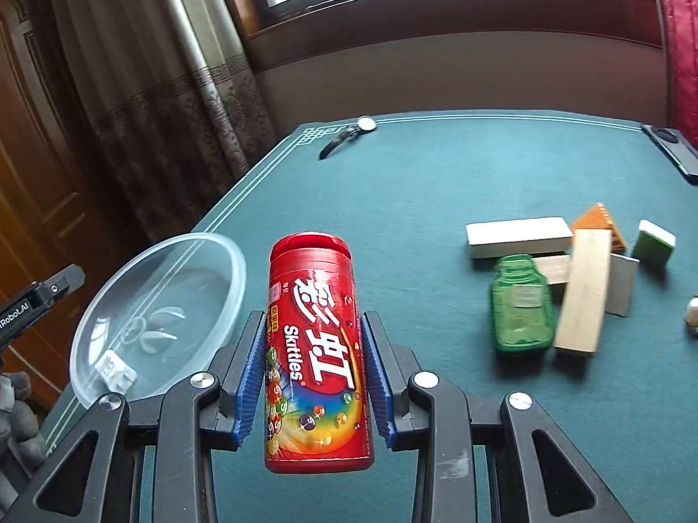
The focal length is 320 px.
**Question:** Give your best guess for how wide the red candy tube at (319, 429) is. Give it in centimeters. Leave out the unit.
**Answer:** 3.2

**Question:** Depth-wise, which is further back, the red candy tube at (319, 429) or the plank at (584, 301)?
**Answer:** plank

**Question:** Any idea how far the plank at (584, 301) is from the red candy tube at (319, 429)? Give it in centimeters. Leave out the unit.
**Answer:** 18.5

